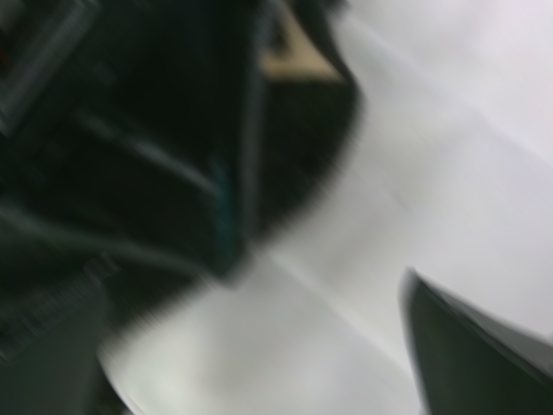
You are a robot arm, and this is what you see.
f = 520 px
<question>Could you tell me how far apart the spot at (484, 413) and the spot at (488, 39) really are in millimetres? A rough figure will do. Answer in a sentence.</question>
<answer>The straight-line distance between the spot at (484, 413) and the spot at (488, 39) is 224 millimeters.</answer>
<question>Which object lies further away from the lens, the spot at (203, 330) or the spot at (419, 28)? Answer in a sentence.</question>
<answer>In terms of distance to the camera, between the spot at (203, 330) and the spot at (419, 28) the larger belongs to the spot at (419, 28).</answer>
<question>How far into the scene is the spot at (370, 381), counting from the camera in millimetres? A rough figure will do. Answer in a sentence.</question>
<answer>From the lens, the spot at (370, 381) is about 221 millimeters away.</answer>
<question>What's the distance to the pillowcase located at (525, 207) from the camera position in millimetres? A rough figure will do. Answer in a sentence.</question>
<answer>The pillowcase located at (525, 207) appears at a camera distance of 248 millimeters.</answer>
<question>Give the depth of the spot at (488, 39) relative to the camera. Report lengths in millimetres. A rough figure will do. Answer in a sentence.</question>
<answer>The depth of the spot at (488, 39) is 270 millimeters.</answer>
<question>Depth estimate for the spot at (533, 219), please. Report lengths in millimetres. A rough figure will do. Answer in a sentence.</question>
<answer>The camera's distance to the spot at (533, 219) comes out to 246 millimeters.</answer>
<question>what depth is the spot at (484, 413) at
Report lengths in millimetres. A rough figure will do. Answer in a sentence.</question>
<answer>Relative to the camera, the spot at (484, 413) sits at a depth of 96 millimeters.</answer>
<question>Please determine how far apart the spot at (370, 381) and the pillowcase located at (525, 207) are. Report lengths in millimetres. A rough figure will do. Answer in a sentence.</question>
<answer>The 3D distance between the spot at (370, 381) and the pillowcase located at (525, 207) comes to 110 millimeters.</answer>
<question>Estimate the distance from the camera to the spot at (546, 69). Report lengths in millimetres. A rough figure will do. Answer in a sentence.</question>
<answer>The camera sees the spot at (546, 69) at a depth of 266 millimeters.</answer>
